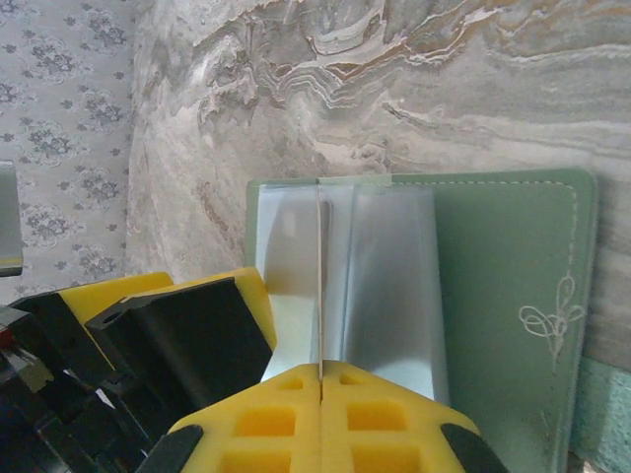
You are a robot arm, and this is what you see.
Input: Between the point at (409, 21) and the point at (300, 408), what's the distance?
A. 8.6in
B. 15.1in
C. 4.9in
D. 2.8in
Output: C
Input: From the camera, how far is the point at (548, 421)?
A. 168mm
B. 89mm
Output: B
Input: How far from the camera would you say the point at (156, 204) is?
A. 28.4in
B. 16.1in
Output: B
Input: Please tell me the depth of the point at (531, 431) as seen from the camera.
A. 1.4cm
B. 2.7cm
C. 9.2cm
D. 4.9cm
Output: C
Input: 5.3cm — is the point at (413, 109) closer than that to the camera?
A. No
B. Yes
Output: A
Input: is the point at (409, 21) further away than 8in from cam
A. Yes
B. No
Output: B
